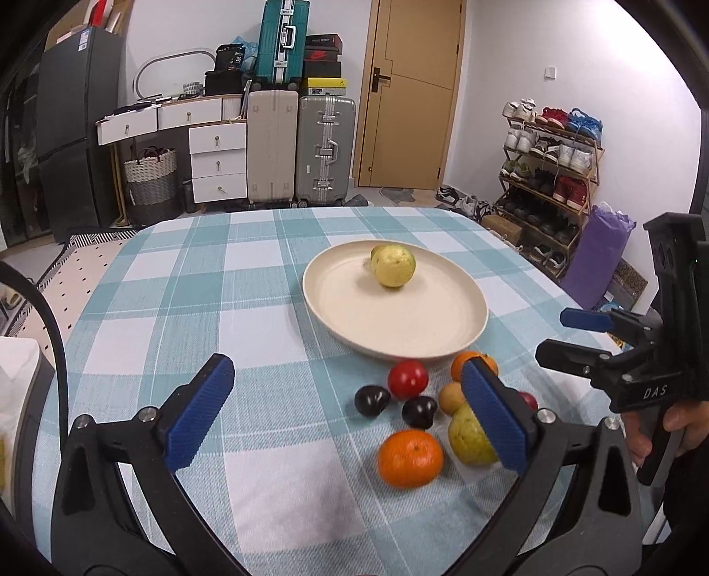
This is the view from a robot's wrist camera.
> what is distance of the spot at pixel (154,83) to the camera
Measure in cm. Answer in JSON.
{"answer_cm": 127.4}
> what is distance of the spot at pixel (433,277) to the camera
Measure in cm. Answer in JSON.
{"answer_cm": 35.9}
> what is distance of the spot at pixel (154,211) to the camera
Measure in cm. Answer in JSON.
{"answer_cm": 152.2}
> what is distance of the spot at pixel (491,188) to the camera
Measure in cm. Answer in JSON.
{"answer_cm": 222.4}
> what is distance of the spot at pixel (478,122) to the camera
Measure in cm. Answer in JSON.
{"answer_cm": 214.5}
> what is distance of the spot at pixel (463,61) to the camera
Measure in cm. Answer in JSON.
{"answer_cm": 195.4}
